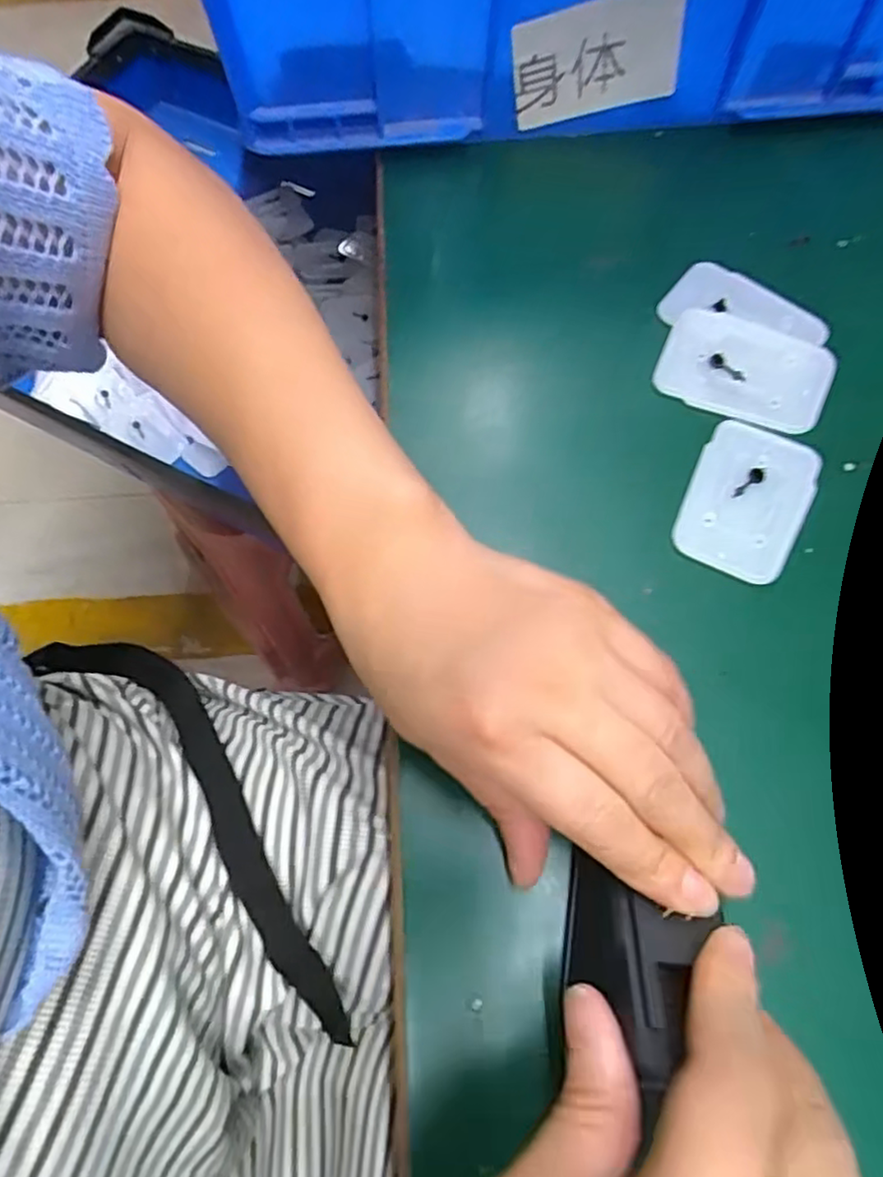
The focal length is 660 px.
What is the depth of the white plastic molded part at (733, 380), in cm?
28.8
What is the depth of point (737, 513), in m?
0.265
